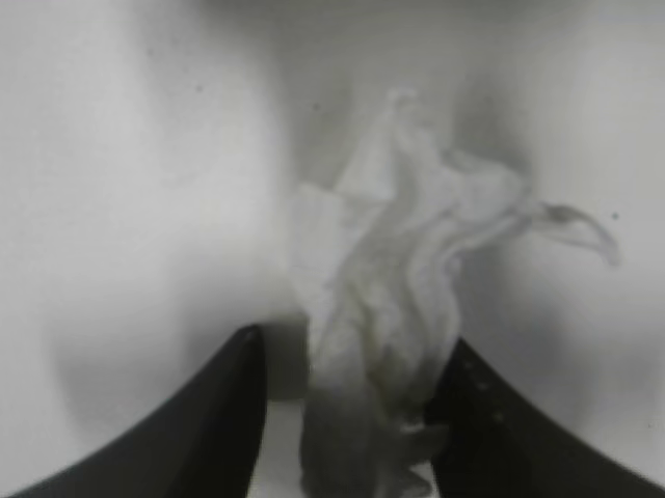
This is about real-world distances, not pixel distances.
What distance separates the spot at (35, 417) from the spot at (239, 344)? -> 5.4 centimeters
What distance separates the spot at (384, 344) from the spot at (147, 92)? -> 6.7 centimeters
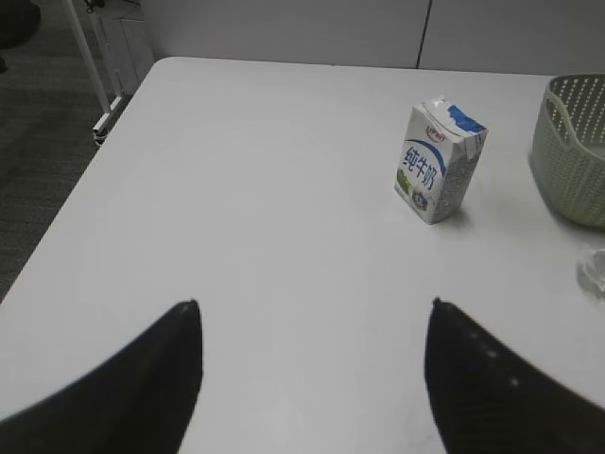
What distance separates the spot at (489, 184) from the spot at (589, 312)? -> 17.3 centimeters
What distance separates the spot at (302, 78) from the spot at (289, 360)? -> 45.6 centimeters
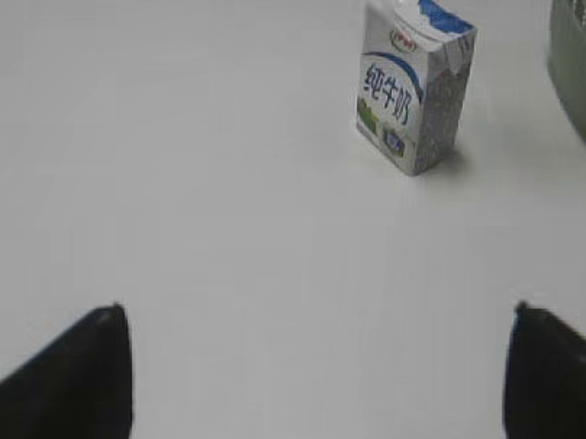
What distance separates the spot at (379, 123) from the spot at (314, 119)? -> 6.4 centimeters
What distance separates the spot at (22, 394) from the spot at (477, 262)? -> 37.9 centimeters
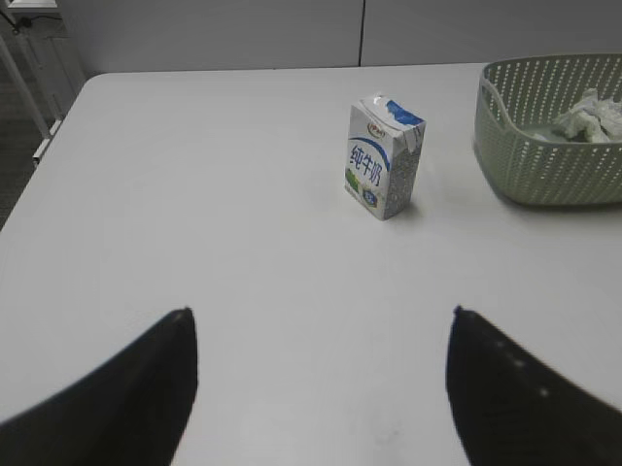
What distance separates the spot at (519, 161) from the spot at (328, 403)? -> 28.4 centimeters
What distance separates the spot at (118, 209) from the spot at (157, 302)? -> 14.1 centimeters
